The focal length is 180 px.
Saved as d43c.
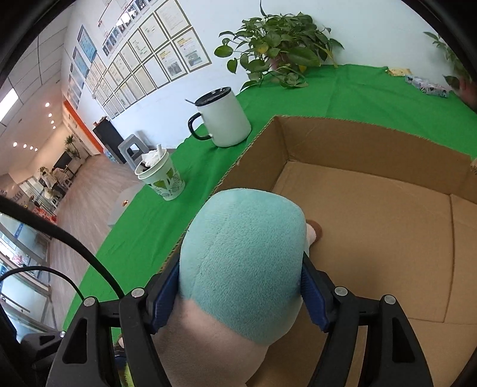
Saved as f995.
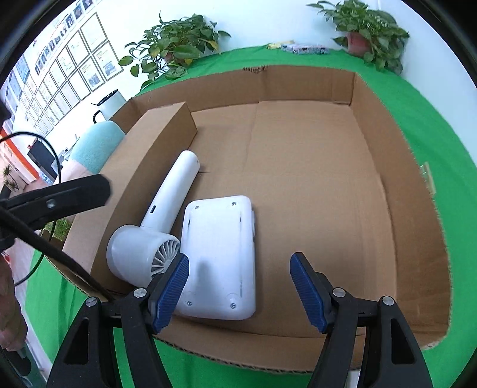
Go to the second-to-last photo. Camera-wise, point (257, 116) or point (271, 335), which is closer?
Point (271, 335).
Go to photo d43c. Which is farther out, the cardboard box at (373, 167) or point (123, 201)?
Point (123, 201).
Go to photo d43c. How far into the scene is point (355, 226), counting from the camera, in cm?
14 cm.
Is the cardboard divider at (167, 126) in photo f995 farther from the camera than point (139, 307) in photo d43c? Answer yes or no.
Yes.
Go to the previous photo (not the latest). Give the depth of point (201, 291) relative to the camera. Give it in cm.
8 cm.
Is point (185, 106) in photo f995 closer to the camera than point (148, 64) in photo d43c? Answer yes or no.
Yes.
